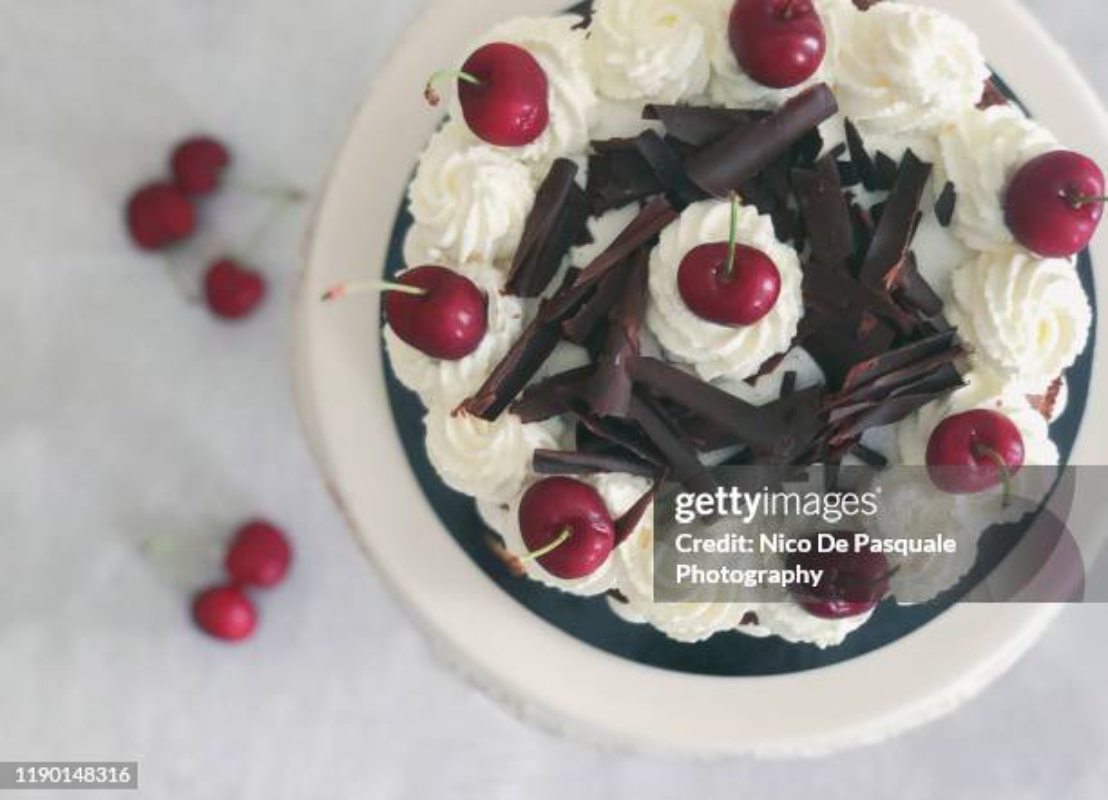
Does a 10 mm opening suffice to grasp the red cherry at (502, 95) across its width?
no

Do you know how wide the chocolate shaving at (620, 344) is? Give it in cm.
0.8

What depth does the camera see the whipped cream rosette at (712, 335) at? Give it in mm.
414

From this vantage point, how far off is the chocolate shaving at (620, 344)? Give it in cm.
41.6

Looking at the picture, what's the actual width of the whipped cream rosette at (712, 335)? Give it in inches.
1.4

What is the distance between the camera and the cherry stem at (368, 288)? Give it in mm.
386

